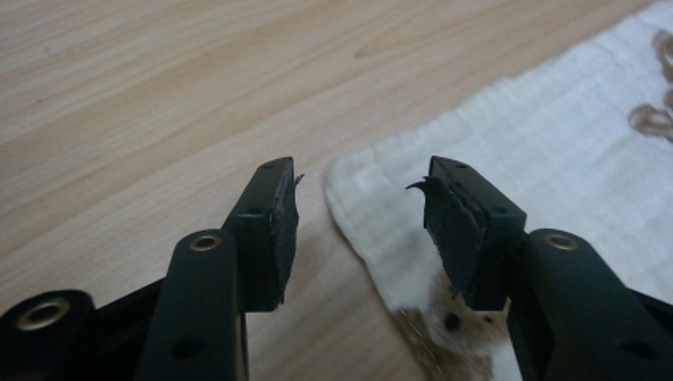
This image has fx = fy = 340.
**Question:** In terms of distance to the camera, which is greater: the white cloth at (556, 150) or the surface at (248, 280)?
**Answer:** white cloth at (556, 150)

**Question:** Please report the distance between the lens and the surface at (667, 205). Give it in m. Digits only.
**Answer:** 0.122

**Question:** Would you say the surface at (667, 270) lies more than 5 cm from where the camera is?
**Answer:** yep

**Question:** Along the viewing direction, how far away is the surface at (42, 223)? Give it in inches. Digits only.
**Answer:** 4.7

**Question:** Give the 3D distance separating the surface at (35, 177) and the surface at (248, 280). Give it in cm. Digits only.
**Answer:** 10.9

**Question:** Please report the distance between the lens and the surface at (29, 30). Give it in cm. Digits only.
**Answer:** 16.2

